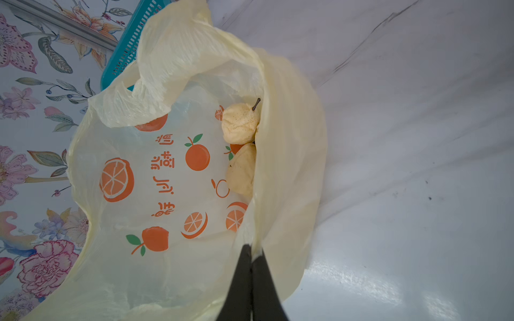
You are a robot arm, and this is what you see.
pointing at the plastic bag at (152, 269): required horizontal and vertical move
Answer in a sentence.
Translate 126 millimetres to the left and 136 millimetres down.
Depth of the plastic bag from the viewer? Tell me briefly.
Estimated at 228 millimetres.
